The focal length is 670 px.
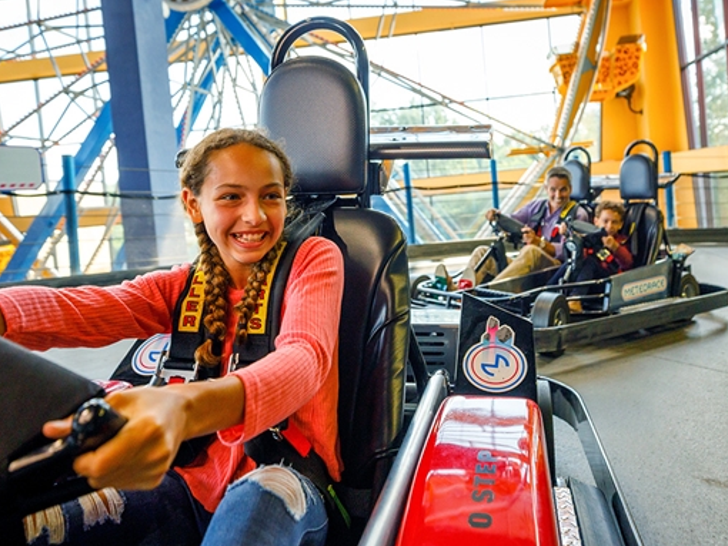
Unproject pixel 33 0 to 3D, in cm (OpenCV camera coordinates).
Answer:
(-723, -596, 1403)

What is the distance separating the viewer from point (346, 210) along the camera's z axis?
1.22 metres

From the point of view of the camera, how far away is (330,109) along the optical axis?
120 cm

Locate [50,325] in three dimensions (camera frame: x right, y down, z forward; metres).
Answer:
(-0.45, 0.08, 0.93)

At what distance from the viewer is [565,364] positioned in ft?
9.93

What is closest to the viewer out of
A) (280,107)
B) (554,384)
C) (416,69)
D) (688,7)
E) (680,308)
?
(280,107)

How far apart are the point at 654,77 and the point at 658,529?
11.8 metres

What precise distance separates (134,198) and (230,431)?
4.60m

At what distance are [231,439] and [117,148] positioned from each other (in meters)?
5.02

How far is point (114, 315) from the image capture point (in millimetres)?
1029

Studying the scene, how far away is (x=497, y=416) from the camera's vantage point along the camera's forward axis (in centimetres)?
115

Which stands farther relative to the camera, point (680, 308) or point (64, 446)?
point (680, 308)

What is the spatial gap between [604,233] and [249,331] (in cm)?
314

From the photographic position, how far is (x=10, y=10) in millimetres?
14035

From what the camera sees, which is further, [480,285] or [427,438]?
[480,285]

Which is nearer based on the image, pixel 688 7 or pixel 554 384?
pixel 554 384

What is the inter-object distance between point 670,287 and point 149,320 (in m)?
3.30

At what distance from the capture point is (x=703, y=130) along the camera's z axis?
35.5 feet

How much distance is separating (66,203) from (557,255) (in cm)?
350

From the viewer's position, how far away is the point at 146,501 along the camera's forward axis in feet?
3.03

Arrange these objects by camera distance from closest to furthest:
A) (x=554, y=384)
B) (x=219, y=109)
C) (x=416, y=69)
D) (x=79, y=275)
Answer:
(x=554, y=384) → (x=79, y=275) → (x=219, y=109) → (x=416, y=69)

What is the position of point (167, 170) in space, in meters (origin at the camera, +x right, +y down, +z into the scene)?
(-1.65, -0.86, 5.50)

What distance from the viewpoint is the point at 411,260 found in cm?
784
